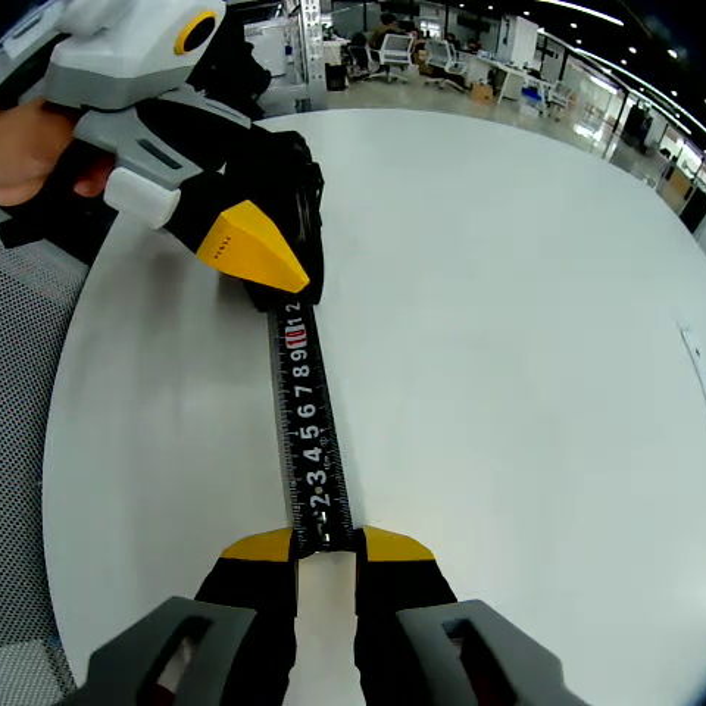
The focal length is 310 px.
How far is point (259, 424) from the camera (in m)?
0.151
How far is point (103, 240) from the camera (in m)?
0.250
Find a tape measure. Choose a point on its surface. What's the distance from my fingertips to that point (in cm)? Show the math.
Where the fingertips would meet: pixel (338, 516), depth: about 12.5 cm
Tape measure: pixel (322, 528), depth: about 10.7 cm
Ahead = object depth - fingertip depth = 10.7 - 12.5 = -1.8 cm
Right of the fingertips: about -0.6 cm
Down from the fingertips: about -0.3 cm
Straight-line distance = sqrt(ahead^2 + right^2 + down^2) = sqrt((-1.8)^2 + (-0.6)^2 + (-0.3)^2) = 1.9 cm
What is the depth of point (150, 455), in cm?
14.7
